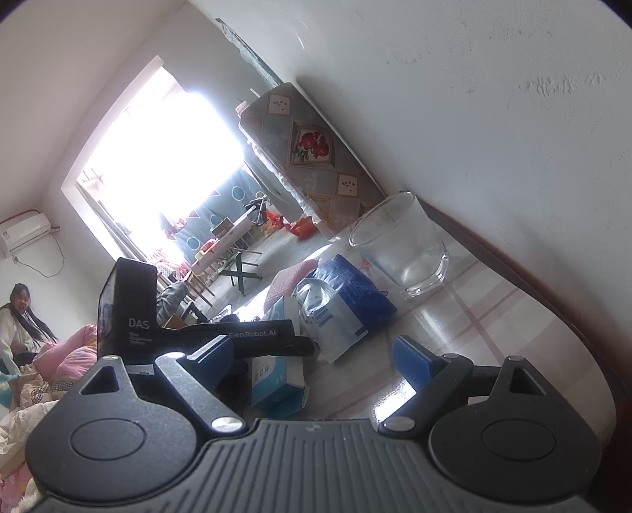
From the camera's viewpoint, the farther of point 138,104 and point 339,320 is point 138,104.
Checking point 485,330 against point 389,85, the farther from the camera turns out to be point 389,85.
In the real scene, point 485,330 and point 367,493 are separated by 5.8 inches, point to point.
In the real scene, point 414,29 and point 427,248 are separated by 6.8 inches, point to point.
The distance from the camera to point 367,493 is 1.5 inches.
As the crow flies, point 339,320 to point 138,104 is 155.0 inches.
Of point 414,29 and point 427,248, the more remote from the camera is point 427,248.
